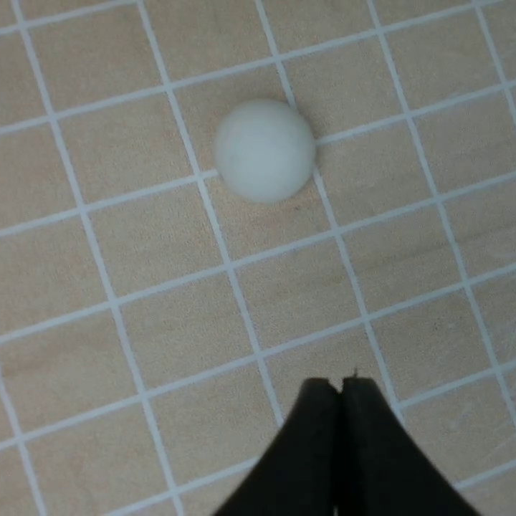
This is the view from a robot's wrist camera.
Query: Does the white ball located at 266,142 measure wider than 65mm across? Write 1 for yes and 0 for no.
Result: 0
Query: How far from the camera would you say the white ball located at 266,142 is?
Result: 241mm
